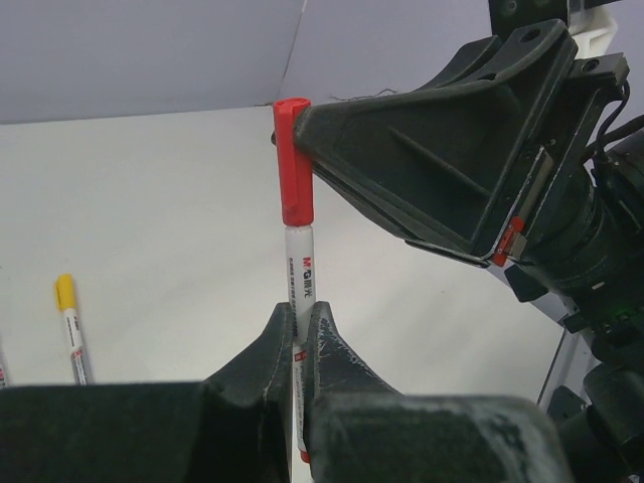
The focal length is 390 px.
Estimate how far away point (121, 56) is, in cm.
59.8
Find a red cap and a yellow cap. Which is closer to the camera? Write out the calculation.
Red cap: at (294, 165), depth ~ 12.5 cm
Yellow cap: at (65, 297), depth ~ 34.8 cm
Depths: 12.5 < 34.8
Closer: red cap
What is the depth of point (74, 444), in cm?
3.1
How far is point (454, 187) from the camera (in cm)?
15.0
